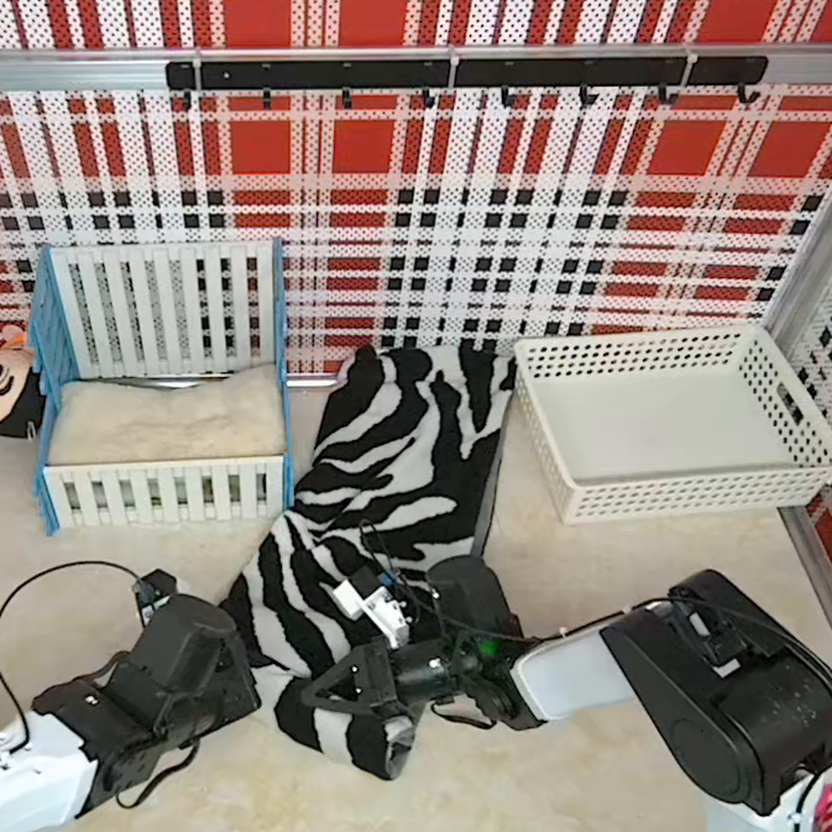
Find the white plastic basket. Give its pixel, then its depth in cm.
(748, 440), 118.2 cm
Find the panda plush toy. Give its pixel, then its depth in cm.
(6, 396), 111.3 cm
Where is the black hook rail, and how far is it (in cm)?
(673, 74), 90.6 cm
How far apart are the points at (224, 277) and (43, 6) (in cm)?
37.4
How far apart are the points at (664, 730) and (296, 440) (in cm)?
67.4
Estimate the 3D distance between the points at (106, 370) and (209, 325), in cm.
16.2
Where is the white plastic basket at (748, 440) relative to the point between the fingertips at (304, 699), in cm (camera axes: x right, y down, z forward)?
58.5, -26.8, 27.7
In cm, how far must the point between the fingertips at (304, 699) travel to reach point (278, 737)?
4.7
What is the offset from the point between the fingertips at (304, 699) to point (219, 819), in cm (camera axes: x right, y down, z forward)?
-8.3, 10.8, -3.1
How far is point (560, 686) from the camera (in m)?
0.711
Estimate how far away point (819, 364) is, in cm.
113.2
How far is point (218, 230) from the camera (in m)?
1.109
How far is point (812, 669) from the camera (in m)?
0.553
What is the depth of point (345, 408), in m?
1.212
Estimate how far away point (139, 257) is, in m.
1.114
